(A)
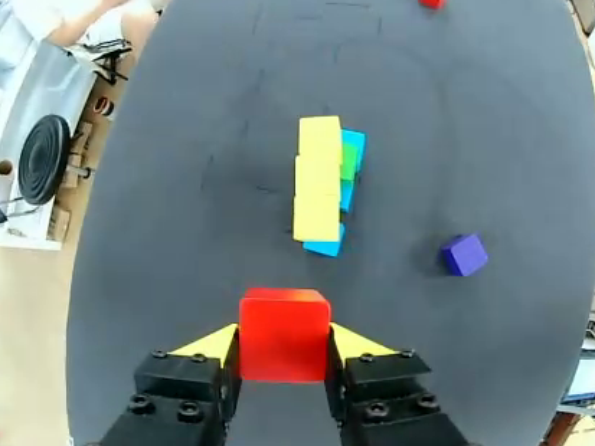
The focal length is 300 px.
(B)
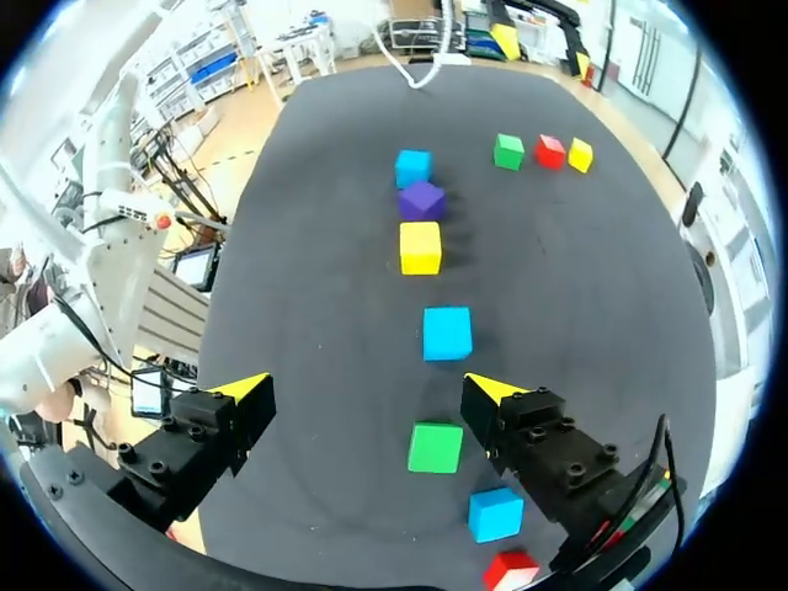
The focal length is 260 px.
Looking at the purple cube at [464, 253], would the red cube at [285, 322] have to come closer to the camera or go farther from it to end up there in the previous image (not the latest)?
farther

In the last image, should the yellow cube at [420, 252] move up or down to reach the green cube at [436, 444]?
down

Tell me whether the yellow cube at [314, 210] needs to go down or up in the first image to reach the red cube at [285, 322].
down

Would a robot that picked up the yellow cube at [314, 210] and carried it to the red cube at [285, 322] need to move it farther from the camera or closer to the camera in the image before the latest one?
closer

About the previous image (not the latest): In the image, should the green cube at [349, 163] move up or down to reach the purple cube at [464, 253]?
down

